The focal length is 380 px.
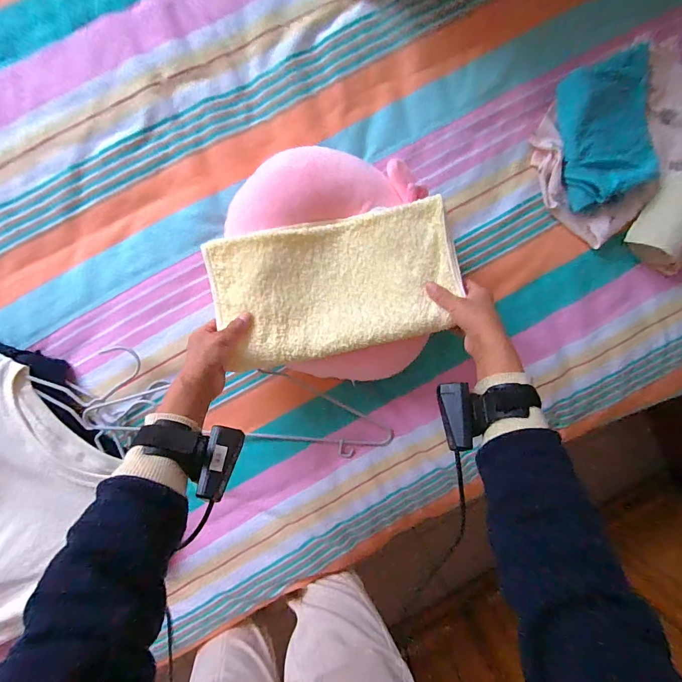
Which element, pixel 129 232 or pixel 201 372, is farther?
pixel 129 232

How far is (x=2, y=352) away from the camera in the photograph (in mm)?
512

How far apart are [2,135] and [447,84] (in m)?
0.609

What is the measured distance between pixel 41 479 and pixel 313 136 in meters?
0.629

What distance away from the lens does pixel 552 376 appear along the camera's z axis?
61.5cm

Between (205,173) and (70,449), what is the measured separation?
436 mm

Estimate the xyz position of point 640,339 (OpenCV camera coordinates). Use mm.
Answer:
(484, -2, 613)

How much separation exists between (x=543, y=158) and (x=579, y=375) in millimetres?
341

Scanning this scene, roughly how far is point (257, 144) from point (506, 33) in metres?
0.386

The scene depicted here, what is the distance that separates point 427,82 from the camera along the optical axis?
0.543 metres

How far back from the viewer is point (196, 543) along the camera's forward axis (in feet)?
1.897

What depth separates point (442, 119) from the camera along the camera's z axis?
55.4 centimetres

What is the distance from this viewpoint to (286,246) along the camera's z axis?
0.481 meters

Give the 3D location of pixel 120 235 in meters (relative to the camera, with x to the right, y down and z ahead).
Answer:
(-0.314, -0.150, 0.539)

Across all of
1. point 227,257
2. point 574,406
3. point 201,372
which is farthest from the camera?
point 574,406

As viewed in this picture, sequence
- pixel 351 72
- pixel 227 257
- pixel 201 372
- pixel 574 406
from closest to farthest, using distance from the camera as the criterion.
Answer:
1. pixel 201 372
2. pixel 227 257
3. pixel 351 72
4. pixel 574 406

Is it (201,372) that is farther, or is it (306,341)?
(306,341)

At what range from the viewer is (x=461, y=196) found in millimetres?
573

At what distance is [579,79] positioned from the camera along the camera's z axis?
54.1 cm

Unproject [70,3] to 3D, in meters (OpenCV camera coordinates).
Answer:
(-0.351, -0.438, 0.492)

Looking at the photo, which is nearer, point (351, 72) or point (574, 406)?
point (351, 72)

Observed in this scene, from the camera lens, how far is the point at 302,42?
52.6 cm

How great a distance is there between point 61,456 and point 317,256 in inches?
17.98
